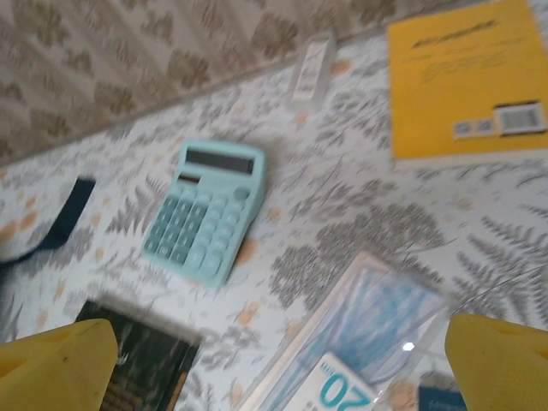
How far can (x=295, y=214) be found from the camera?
0.337 meters

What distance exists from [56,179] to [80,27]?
0.760 feet

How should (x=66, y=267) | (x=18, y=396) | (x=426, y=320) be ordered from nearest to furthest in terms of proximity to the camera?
1. (x=18, y=396)
2. (x=426, y=320)
3. (x=66, y=267)

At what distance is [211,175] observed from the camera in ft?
1.207

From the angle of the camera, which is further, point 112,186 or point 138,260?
point 112,186

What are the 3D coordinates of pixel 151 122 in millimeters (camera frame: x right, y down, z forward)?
(-191, -126, 510)

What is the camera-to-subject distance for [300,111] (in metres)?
0.408

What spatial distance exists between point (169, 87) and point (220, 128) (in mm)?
153

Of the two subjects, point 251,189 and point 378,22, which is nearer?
point 251,189

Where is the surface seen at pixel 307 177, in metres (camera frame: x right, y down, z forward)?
(0.033, -0.029, 0.355)

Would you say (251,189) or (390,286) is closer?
(390,286)

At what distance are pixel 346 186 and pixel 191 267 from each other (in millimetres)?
174

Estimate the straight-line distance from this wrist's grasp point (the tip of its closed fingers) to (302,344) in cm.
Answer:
19.6

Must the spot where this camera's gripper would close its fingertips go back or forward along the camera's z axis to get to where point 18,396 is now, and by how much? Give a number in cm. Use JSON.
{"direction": "back", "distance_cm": 3.3}

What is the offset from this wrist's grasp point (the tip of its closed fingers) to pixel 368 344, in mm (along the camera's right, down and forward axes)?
(69, 71, 162)

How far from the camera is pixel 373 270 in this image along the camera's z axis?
0.282 metres

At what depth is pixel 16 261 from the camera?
440 mm

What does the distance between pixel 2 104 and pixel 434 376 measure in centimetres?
70.0

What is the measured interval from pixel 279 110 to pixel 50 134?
452 mm

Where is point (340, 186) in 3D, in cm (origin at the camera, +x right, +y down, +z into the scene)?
(6.4, -1.9, 33.6)

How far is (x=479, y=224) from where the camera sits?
0.888 feet

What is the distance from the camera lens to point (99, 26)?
17.43 inches

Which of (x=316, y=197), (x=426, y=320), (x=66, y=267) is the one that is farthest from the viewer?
(x=66, y=267)

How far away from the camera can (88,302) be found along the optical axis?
352mm

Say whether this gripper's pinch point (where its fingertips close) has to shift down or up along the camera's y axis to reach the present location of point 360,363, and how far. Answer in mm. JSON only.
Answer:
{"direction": "down", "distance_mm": 84}

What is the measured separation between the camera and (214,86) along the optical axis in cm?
51.3

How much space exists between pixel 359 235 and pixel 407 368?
0.112m
